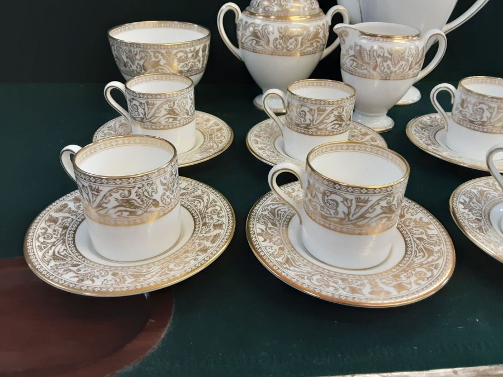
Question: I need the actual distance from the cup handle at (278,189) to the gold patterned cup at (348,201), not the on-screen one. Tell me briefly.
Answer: 5 cm or so.

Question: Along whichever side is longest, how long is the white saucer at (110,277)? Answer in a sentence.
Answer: I'd put the white saucer at (110,277) at 12 cm.

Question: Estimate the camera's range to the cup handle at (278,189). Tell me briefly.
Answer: Approximately 37 cm.

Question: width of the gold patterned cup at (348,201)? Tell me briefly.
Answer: About 6 cm.

